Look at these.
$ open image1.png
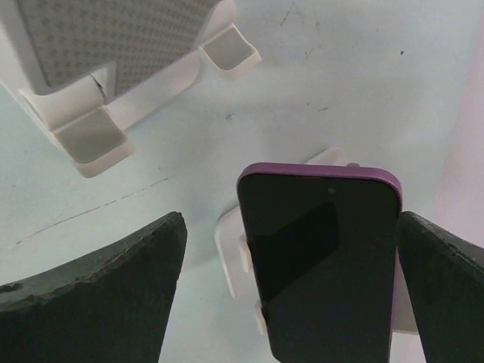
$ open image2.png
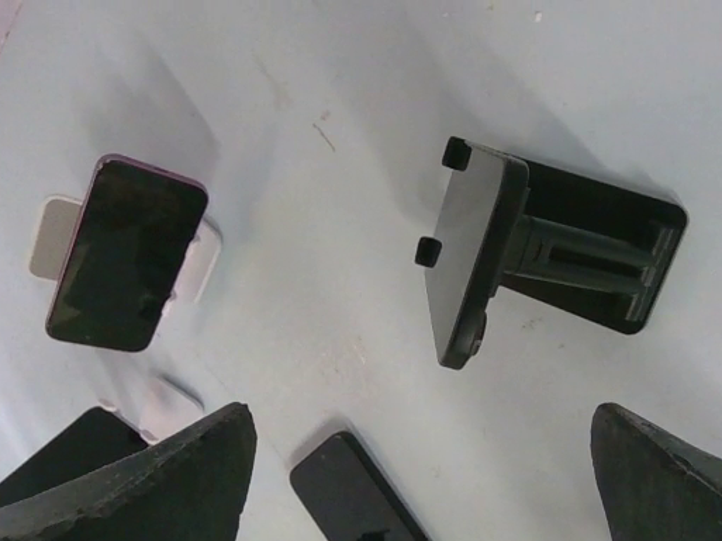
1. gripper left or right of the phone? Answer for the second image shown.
right
